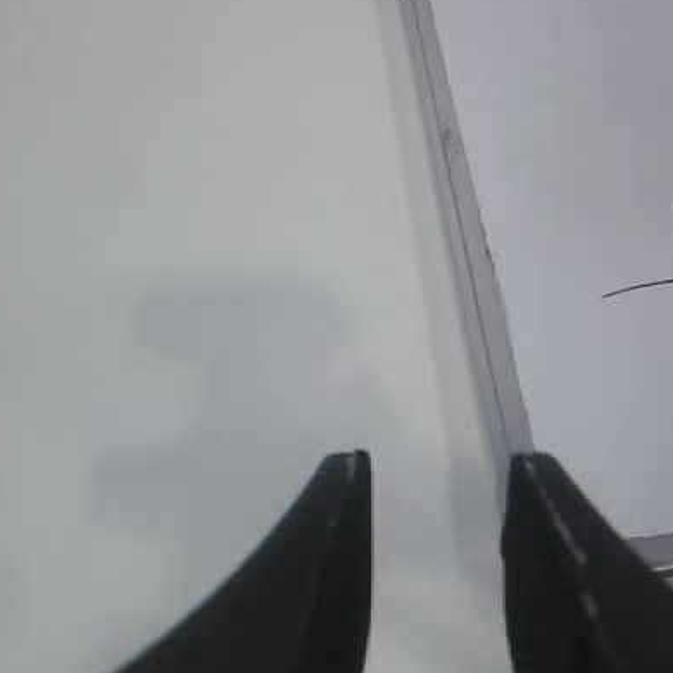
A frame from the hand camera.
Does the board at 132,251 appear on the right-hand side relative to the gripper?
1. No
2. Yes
1.

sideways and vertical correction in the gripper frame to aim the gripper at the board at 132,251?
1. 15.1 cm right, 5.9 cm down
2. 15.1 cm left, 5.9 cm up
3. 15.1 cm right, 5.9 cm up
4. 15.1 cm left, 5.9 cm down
4.

